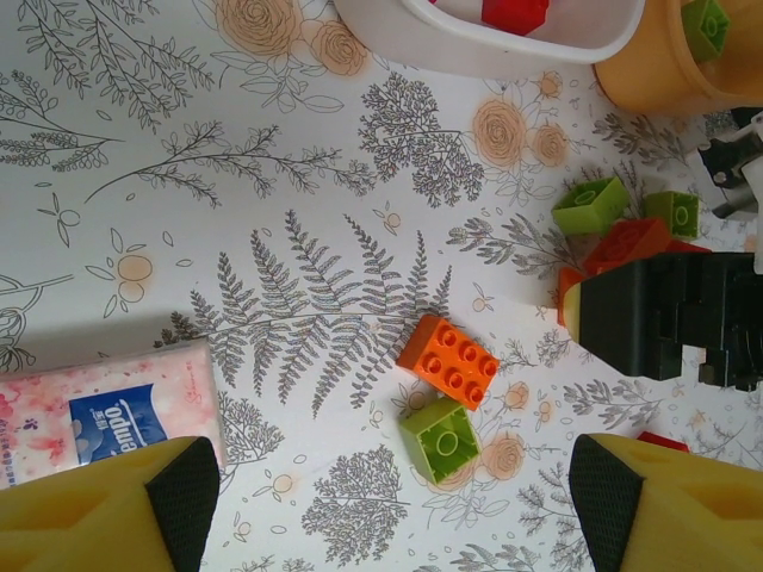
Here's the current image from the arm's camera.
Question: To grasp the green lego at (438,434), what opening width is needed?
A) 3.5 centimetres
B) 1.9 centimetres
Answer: A) 3.5 centimetres

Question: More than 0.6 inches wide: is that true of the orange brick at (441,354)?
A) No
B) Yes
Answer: B) Yes

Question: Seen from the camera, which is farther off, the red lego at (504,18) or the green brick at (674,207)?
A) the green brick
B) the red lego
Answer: A) the green brick

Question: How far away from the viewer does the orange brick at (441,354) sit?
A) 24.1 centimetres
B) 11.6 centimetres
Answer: A) 24.1 centimetres

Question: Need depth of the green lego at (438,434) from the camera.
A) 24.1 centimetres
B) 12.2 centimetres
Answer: A) 24.1 centimetres

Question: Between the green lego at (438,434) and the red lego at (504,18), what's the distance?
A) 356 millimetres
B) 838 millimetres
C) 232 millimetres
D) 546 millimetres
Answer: C) 232 millimetres

